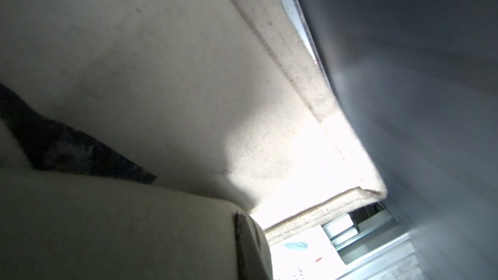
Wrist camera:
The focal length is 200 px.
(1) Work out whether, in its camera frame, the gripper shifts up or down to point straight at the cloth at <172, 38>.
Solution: up
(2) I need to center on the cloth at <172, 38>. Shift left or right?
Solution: left
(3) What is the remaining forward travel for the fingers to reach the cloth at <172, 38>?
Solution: 9 millimeters
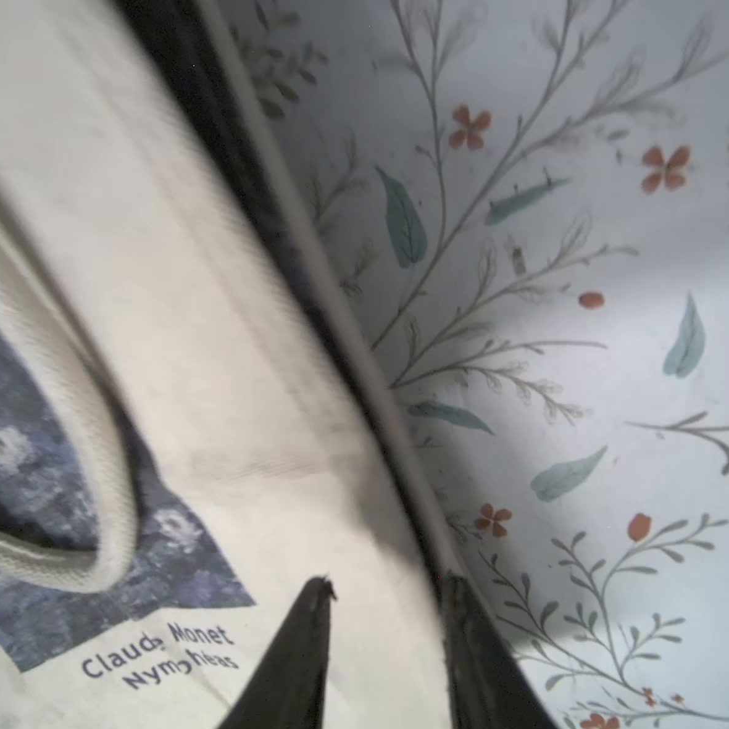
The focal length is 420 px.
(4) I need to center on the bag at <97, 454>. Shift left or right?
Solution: left
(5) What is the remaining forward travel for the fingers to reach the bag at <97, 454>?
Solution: 38 millimeters
